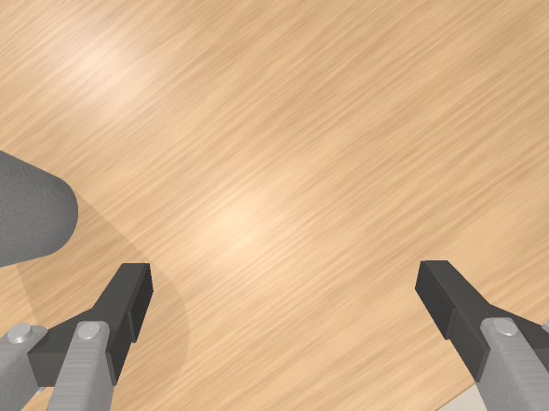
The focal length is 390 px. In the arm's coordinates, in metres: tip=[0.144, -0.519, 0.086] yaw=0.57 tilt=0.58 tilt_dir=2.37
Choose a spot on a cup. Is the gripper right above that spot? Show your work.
Cup: at (5, 208)
Where the gripper would land: (298, 256)
Gap right in the picture ≈ -0.146 m
Gap up in the picture ≈ 0.027 m
Picture right, in the arm's axes = (cos(yaw), sin(yaw)) = (cos(0.57), sin(0.57)) = (0.842, 0.540)
Picture up, in the arm's axes = (-sin(yaw), cos(yaw)) = (-0.540, 0.842)
Move = gap right · picture right + gap up · picture up = -0.146 · (0.842, 0.540) + 0.027 · (-0.540, 0.842) = (-0.138, -0.056) m
Goal = tip + move = (0.144, -0.519) + (-0.138, -0.056) = (0.006, -0.575) m
Distance to move = √((-0.138)² + (-0.056)²) = 0.149 m
Lined up (within 0.02 m)? 0.149 ≥ 0.02, so no
